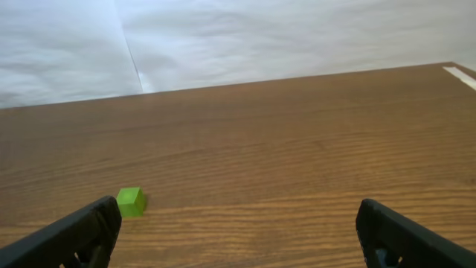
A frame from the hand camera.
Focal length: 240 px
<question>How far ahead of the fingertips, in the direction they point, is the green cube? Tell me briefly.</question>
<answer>0.128 metres more.</answer>
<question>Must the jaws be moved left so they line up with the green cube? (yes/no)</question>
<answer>yes</answer>
